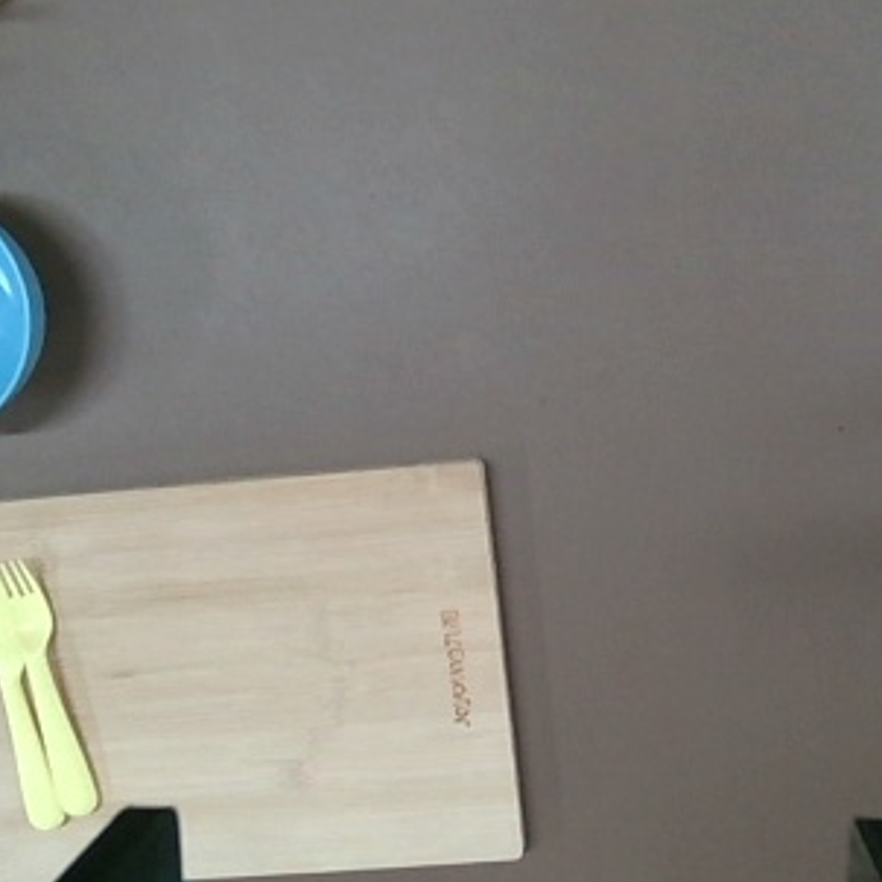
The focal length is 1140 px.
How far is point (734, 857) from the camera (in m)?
0.677
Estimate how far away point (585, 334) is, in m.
0.633
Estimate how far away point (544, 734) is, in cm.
66.9
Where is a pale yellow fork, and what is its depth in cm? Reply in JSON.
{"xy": [30, 614], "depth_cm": 65.0}
